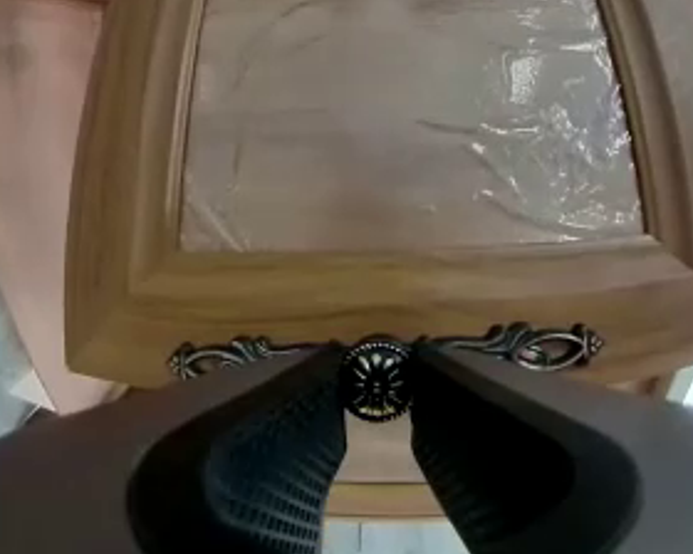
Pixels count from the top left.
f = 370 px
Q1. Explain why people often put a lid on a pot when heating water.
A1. A lid traps heat and steam, so the water boils faster.

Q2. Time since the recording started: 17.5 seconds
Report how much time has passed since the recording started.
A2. 17.5 seconds have passed since the recording started.

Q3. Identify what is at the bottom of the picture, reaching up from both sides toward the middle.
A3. Two black gripper fingers

Q4. How much distance separates the camera from the door knob at pixel [377, 374]?
A4. ~4.4 inches

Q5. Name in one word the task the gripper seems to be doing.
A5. Grasping

Q6. Which is further into the scene, the spot at pixel [129, 268] or the spot at pixel [612, 300]?
A6. the spot at pixel [129, 268]

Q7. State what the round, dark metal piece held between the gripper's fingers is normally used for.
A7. It is normally used as a handle for pulling something open or closed.

